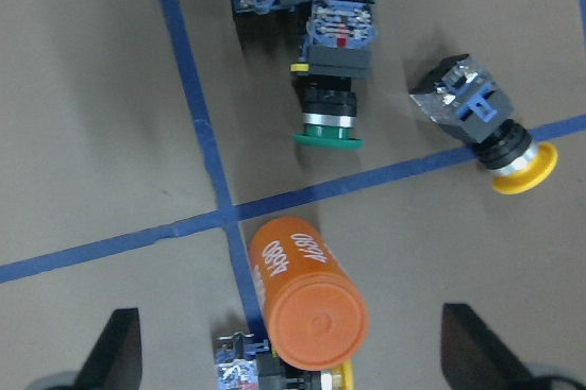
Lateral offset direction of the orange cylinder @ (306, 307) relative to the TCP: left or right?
right
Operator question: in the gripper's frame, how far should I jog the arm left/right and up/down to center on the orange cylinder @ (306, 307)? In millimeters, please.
13 millimeters right / 23 millimeters down
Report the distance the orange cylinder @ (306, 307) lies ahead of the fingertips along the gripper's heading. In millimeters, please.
~56 millimeters
